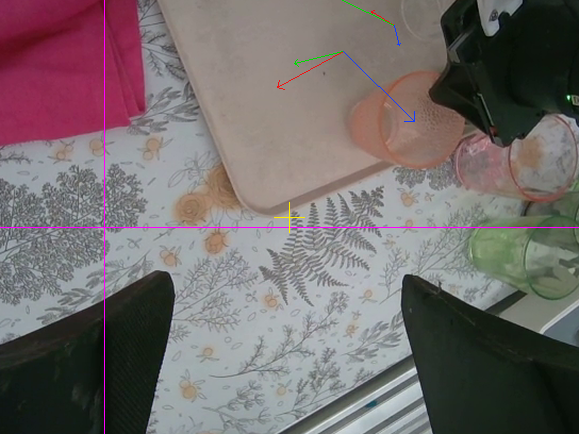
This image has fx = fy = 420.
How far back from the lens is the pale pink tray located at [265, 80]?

~398 mm

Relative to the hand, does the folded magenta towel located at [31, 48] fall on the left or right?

left

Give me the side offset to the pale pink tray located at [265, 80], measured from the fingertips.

left: 21 mm

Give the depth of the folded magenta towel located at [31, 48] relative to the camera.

~323 mm

